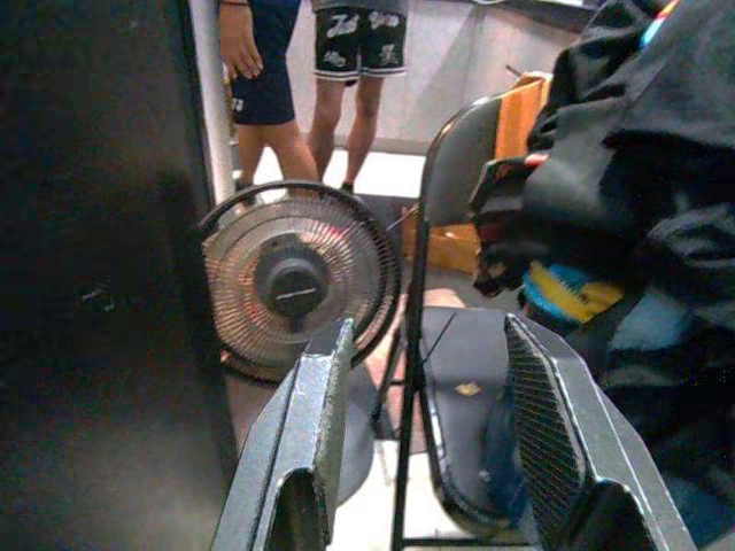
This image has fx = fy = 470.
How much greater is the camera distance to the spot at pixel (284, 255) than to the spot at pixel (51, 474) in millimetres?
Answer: 418
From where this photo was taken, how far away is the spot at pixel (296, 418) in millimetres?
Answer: 76
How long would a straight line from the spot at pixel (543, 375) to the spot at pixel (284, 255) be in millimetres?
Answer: 626
